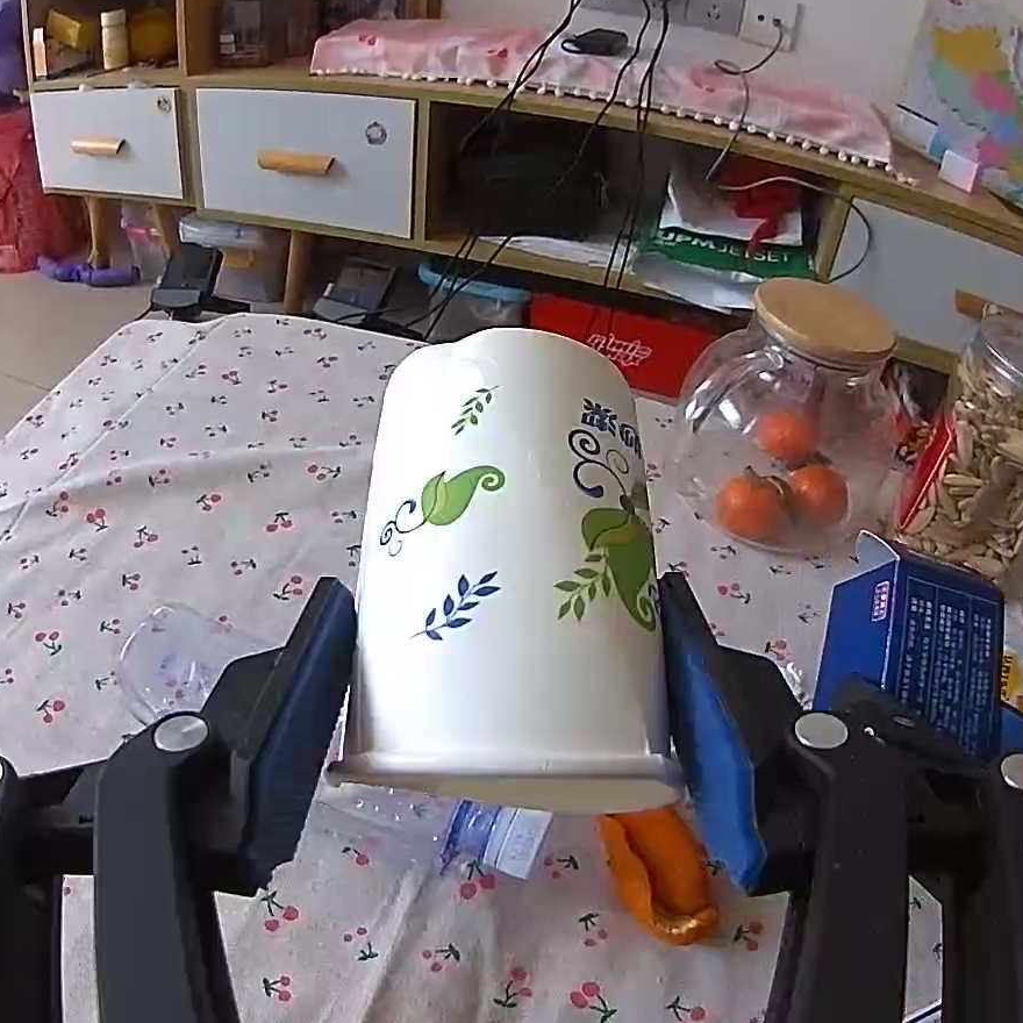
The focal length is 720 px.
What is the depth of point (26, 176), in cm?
112.3
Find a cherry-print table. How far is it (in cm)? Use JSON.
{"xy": [52, 488], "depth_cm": 36.0}
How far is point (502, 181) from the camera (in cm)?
91.9
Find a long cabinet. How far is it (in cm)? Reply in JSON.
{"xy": [308, 163], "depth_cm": 92.1}
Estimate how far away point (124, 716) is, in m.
0.27
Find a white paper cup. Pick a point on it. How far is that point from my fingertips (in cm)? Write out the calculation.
Where the fingertips would meet: pixel (500, 606), depth ≈ 13.1 cm
White paper cup: pixel (506, 558), depth ≈ 9.9 cm
Ahead = object depth - fingertip depth = 9.9 - 13.1 = -3.2 cm
Right of the fingertips ≈ 0.1 cm
Down from the fingertips ≈ -1.5 cm
Total distance = √(ahead² + right² + down²) = √((-3.2)² + 0.1² + (-1.5)²) = 3.5 cm
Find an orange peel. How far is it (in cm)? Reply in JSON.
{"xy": [663, 872], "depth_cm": 22.3}
